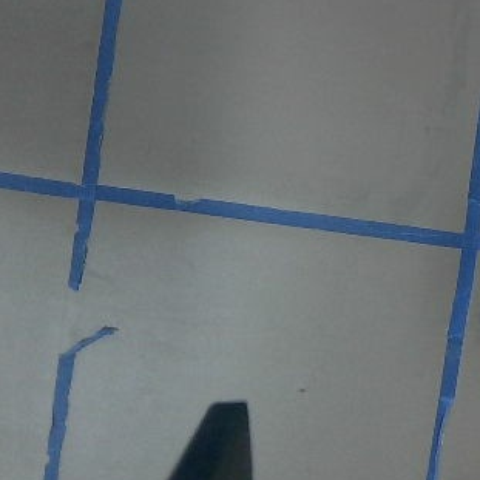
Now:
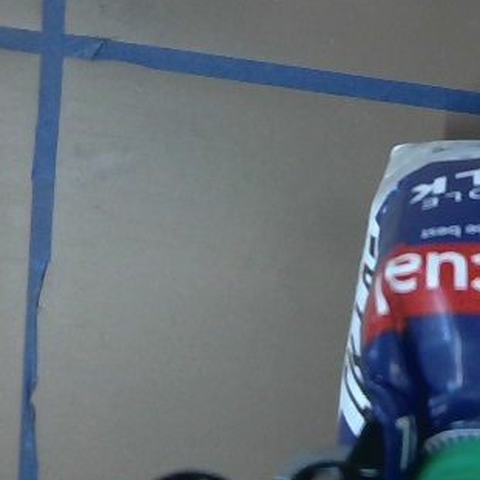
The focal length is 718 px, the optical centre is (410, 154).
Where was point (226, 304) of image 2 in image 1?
out of view
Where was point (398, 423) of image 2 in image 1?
moved
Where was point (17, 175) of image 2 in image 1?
[437, 334]
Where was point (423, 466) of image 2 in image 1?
moved
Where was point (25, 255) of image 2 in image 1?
[437, 393]
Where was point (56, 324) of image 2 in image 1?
[455, 446]
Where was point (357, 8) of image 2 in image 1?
out of view
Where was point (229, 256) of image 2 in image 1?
out of view
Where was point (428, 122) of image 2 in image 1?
out of view
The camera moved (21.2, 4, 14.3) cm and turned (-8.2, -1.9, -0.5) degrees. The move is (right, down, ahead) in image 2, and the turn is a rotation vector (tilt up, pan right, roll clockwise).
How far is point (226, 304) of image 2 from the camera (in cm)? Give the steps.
In image 1: out of view, so can't triangulate
Depth by eye ≈ 33.7 cm
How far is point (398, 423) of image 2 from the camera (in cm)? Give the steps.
In image 1: it moved, so can't triangulate
Depth by eye ≈ 13.5 cm
